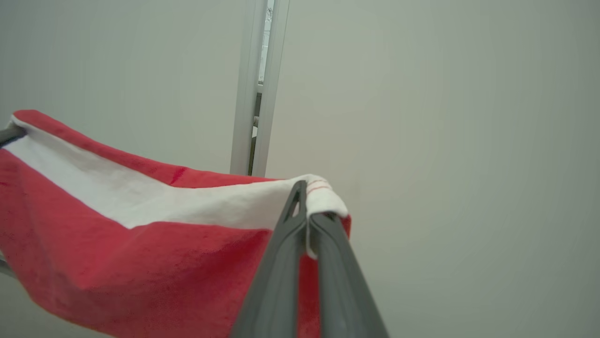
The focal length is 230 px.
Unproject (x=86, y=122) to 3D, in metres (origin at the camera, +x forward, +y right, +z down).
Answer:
(0.587, -0.551, -0.119)

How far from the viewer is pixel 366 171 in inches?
18.32

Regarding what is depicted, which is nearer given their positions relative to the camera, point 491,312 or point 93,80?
point 491,312

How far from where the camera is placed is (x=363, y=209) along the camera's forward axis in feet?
1.570

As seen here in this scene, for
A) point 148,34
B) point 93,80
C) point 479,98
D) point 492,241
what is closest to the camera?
point 479,98

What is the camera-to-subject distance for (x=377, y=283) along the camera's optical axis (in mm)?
498

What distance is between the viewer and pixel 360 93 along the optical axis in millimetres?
445

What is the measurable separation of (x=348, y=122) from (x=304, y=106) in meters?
0.094

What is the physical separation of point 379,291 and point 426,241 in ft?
0.488

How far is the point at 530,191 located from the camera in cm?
41.5

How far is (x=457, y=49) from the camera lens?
403 mm

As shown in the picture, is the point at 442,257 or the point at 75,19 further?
the point at 75,19

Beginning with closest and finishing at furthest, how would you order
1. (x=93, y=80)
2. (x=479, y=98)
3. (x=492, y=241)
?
(x=479, y=98)
(x=492, y=241)
(x=93, y=80)

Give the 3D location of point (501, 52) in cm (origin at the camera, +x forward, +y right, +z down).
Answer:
(39.0, 35.7, -20.4)

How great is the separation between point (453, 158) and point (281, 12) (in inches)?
17.01

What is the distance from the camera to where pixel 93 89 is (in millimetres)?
567

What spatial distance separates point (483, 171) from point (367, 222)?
23.6 centimetres

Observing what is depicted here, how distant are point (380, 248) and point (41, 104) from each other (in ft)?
3.163

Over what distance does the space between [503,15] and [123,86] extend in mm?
801

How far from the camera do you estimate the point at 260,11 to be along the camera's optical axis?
0.457 metres

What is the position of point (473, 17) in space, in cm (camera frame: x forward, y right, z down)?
(39.0, 30.6, -26.5)

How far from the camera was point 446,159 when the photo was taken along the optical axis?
17.10 inches

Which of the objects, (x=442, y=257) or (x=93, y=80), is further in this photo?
(x=93, y=80)
